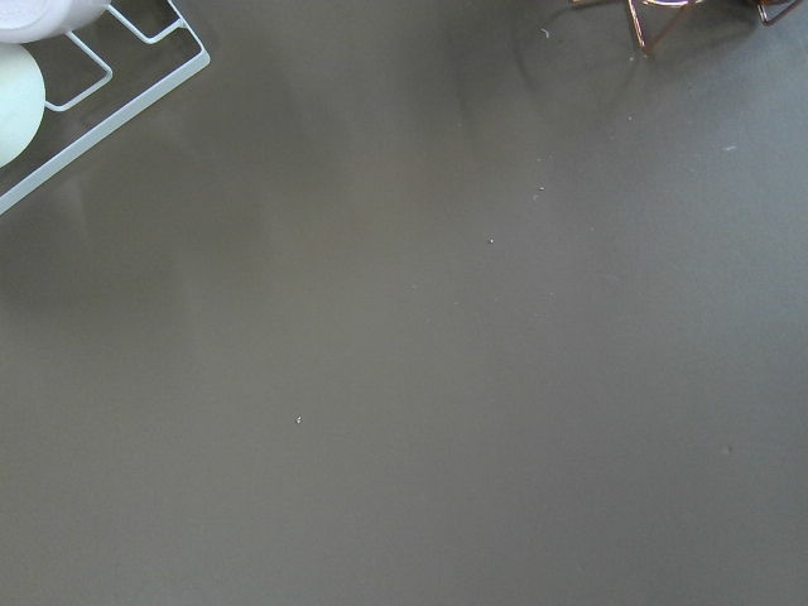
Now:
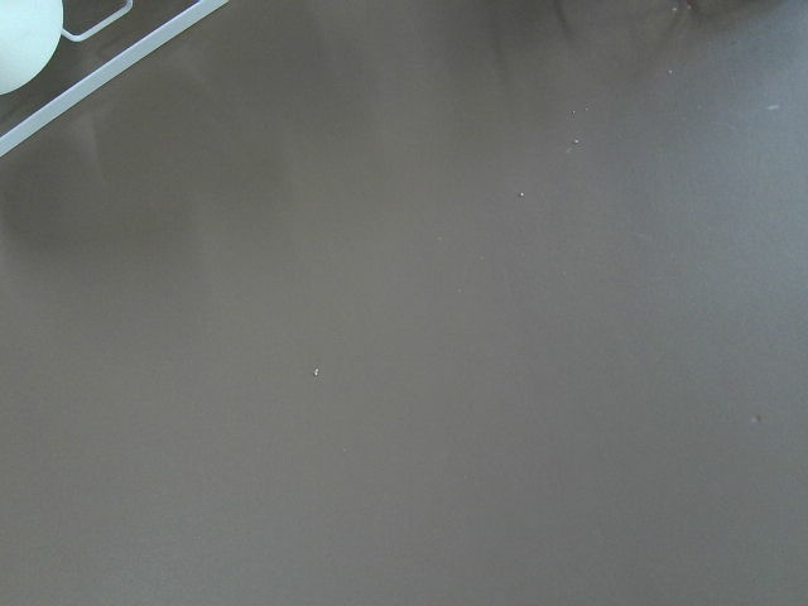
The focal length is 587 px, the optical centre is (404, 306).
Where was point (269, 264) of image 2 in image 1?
[251, 316]
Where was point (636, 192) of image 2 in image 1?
[602, 234]
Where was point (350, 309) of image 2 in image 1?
[330, 357]
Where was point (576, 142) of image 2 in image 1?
[542, 188]
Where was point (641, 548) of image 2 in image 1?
[621, 580]
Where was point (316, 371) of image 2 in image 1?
[298, 419]
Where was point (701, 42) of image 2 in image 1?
[658, 89]
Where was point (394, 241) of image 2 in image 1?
[370, 290]
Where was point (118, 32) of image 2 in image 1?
[101, 99]
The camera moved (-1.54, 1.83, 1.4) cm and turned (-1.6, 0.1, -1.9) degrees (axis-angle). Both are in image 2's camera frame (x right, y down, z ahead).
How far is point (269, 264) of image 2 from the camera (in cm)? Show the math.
In image 1: (251, 316)
Lens distortion: small
Without the rotation = (251, 316) rotated by (1.6, -0.1, 1.9) degrees = (250, 295)
Disparity in y = 295 − 264 = 31 px
Pixels from centre = 295 − 306 = -11 px
Depth = (focal length × move down − pixels from centre × move ahead) ÷ disparity = (587 × 1.83 − (-11) × 1.4) ÷ 31 = (1074.21 − (-15.4)) ÷ 31 = 1089.61 ÷ 31 = 35.1 cm
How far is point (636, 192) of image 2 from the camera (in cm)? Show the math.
In image 1: (602, 234)
Lens distortion: small
Without the rotation = (602, 234) rotated by (1.6, -0.1, 1.9) degrees = (604, 224)
Disparity in x = 604 − 636 = -32 px
Pixels from centre = 604 − 404 = 200 px
Depth = (focal length × move right − pixels from centre × move ahead) ÷ disparity = (587 × (-1.54) − 200 × 1.4) ÷ (-32) = (-903.98 − 280) ÷ (-32) = -1183.98 ÷ (-32) = 37.0 cm
